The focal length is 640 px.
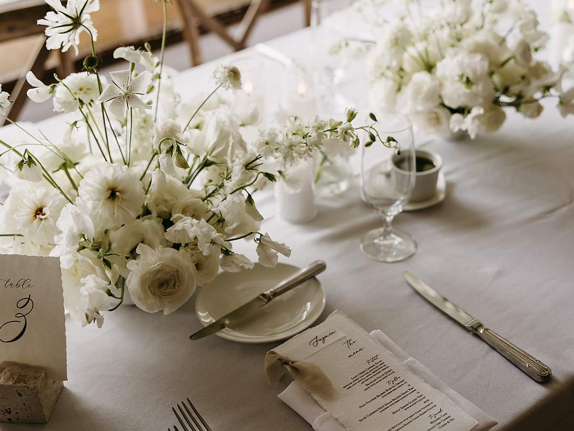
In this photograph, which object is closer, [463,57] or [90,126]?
[90,126]

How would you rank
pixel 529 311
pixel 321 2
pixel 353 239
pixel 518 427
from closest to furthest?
pixel 518 427 < pixel 529 311 < pixel 353 239 < pixel 321 2

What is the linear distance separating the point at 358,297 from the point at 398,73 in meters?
0.56

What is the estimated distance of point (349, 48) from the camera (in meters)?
1.47

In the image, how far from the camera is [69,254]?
0.83 metres

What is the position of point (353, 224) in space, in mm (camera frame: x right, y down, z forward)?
(127, 17, 1234)

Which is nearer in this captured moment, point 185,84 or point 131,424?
point 131,424

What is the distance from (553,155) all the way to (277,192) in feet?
2.05

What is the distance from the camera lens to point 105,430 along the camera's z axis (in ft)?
2.82

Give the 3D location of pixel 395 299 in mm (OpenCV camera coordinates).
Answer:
(177, 137, 1053)

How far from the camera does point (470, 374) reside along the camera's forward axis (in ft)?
2.97

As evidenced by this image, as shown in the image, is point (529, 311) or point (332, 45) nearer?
point (529, 311)

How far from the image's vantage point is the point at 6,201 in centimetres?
91

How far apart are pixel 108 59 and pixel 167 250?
9.85 ft

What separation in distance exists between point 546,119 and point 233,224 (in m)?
0.99

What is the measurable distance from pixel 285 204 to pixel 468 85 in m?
0.44

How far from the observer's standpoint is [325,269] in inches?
43.6

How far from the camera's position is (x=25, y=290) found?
86 centimetres

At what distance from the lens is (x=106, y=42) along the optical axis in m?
3.71

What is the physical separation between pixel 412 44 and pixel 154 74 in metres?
0.62

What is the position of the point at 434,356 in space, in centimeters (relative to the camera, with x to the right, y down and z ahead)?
(21, 20, 94)

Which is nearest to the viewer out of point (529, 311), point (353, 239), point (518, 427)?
point (518, 427)

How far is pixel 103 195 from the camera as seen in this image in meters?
0.82
